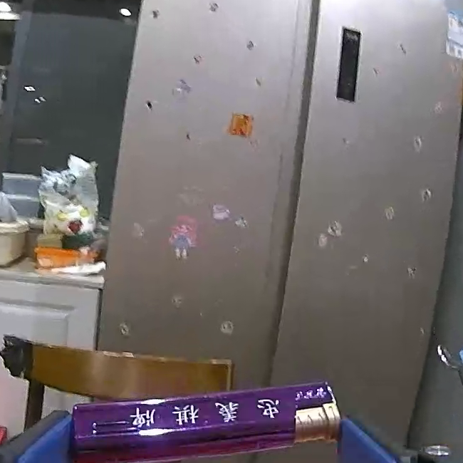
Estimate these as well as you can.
Along whichever side is longest, how long is the purple lighter? Measure in centimeters. 7.7 cm
I need the actual distance from the purple lighter seen at (278,417) to the grey fridge seen at (282,208), not the on-screen one. Measure in centimeters. 122.4 cm
Edge to edge, how wide is the purple lighter? Measure in centimeters. 1.7 cm
Report the depth value at the grey fridge. Measure in centimeters. 133.6 cm
